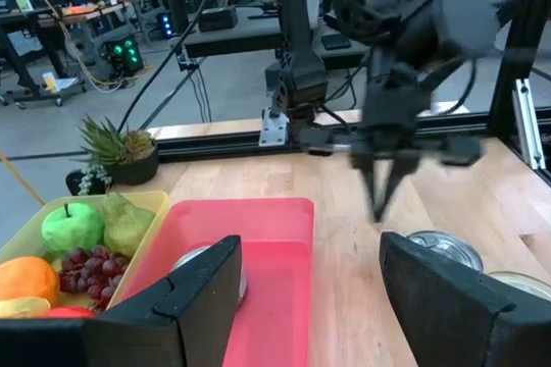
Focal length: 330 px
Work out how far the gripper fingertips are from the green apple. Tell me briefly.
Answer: 41 cm from the fingertips.
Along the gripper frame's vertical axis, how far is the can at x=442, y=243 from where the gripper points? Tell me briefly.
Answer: Move 13 cm down.
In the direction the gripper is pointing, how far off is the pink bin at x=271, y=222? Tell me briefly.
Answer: Approximately 30 cm.
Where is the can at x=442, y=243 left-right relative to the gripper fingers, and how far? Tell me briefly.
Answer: 17 cm to the right, approximately.
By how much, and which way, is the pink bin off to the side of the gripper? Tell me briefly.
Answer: 2 cm to the left, more or less.
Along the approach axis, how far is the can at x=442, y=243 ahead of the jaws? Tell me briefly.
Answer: It's 23 cm.
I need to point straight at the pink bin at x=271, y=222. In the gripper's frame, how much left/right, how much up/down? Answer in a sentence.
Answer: Move the gripper 2 cm to the left and 14 cm down.
